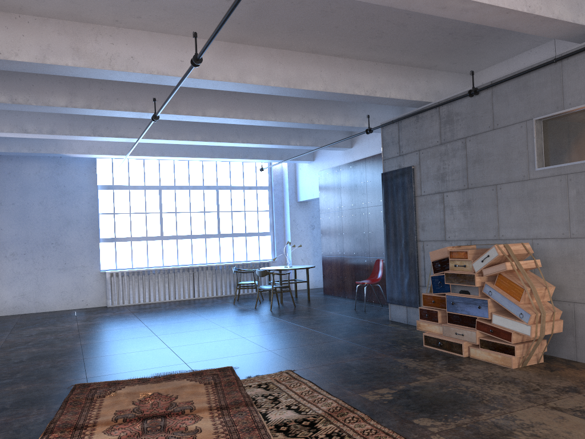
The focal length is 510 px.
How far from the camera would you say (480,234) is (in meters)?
6.68

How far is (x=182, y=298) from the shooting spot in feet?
42.9

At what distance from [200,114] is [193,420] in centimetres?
528

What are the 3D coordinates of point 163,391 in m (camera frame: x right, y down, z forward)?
(-1.47, 1.57, 4.94)

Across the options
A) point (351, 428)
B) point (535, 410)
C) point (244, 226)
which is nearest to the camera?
point (351, 428)

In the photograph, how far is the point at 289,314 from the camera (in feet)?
32.0

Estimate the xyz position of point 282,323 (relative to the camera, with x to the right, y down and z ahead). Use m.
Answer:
(-0.55, 1.61, 8.79)

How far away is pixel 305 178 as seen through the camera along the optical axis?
45.4ft

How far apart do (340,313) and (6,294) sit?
776cm

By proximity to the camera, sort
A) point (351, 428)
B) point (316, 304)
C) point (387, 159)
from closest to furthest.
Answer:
1. point (351, 428)
2. point (387, 159)
3. point (316, 304)

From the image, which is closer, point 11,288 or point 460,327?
point 460,327

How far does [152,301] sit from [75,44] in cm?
822

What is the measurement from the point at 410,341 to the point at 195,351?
9.54ft

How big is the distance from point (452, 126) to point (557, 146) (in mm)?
1672

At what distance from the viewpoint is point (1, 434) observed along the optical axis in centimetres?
405

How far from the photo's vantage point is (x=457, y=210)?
23.1ft

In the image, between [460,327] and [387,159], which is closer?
[460,327]

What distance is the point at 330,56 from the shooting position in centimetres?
702

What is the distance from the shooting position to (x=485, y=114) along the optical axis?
21.4ft

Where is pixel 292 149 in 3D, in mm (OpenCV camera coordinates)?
(-566, -2093, 13063)

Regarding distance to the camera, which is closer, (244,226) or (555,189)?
(555,189)

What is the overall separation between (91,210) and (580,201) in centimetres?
1085

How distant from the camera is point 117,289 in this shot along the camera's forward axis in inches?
488
